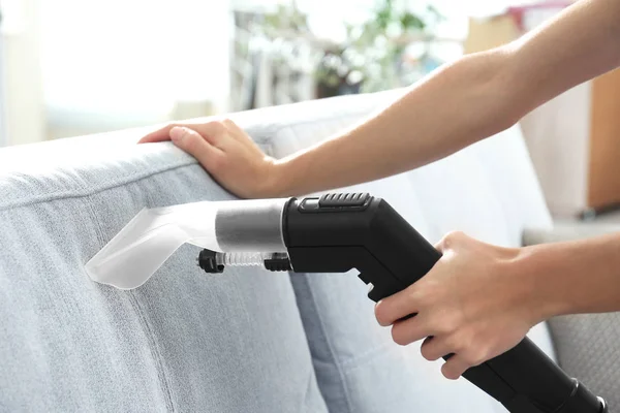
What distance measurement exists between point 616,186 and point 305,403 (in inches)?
150

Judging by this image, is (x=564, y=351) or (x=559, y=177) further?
(x=559, y=177)

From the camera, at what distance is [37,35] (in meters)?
4.83

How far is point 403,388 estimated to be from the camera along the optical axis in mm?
1127

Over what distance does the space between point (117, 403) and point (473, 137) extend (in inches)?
23.2

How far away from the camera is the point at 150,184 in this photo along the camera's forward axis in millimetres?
862

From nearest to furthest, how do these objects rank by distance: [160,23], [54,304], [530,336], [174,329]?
[54,304] → [174,329] → [530,336] → [160,23]

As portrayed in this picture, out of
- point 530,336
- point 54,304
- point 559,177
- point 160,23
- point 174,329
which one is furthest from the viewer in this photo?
point 160,23

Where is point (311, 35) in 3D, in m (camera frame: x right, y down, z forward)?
(0.01, -0.86, 4.50)

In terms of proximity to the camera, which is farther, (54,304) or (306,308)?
(306,308)

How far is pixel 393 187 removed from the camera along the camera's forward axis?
4.22 feet

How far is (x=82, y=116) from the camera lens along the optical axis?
5.27 m

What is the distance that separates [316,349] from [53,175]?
473mm

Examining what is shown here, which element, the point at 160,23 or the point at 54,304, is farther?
the point at 160,23

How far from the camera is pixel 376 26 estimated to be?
4.16 m

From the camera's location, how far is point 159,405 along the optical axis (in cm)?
74

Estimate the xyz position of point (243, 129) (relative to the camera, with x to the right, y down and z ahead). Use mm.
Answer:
(-83, -96, 1108)

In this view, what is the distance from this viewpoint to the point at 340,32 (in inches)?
198

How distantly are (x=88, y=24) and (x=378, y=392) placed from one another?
441 cm

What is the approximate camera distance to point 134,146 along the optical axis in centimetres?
94

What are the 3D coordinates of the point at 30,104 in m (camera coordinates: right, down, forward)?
(-1.52, -0.55, 4.83)

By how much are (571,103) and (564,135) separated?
16 cm

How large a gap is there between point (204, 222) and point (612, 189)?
4.04 meters
